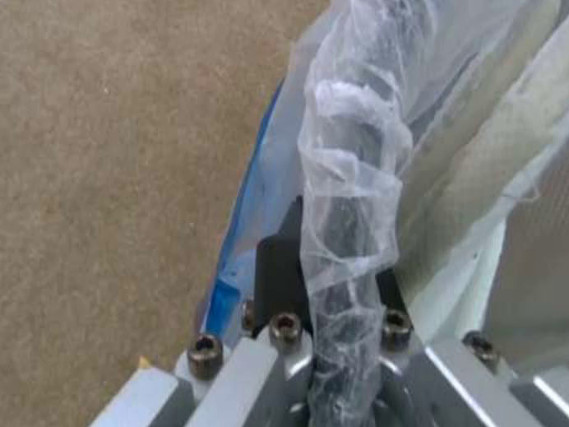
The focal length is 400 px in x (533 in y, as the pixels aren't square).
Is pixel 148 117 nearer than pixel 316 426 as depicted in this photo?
No

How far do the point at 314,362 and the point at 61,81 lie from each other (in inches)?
16.18

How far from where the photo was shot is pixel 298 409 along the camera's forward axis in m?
0.10

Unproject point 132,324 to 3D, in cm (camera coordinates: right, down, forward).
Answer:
(-13.3, 7.3, 34.5)

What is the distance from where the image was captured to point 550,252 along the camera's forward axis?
20.3 centimetres

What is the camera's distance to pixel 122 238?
368 mm

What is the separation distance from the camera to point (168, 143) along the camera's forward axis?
40.9cm

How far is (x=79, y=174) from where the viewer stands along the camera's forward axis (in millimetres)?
380

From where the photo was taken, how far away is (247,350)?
0.09 meters

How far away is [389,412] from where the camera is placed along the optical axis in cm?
9.7

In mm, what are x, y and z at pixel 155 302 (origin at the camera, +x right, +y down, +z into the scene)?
(-115, 60, 354)

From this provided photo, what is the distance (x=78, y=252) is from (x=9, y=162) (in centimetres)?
9.6

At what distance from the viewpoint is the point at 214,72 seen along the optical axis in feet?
1.47

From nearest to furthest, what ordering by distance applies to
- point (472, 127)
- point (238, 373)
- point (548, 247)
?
point (238, 373) → point (472, 127) → point (548, 247)

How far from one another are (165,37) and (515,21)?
0.39 m

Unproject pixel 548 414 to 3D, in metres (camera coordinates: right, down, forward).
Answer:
(0.050, 0.028, 0.075)

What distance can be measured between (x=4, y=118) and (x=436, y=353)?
1.428 feet

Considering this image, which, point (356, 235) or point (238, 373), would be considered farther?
point (356, 235)

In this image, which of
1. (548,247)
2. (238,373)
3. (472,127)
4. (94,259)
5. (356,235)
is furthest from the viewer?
(94,259)

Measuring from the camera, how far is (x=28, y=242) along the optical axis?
0.35 meters

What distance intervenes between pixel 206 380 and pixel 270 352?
0.02m

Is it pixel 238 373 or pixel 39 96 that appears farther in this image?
pixel 39 96

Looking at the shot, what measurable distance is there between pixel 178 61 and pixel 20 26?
0.544 ft
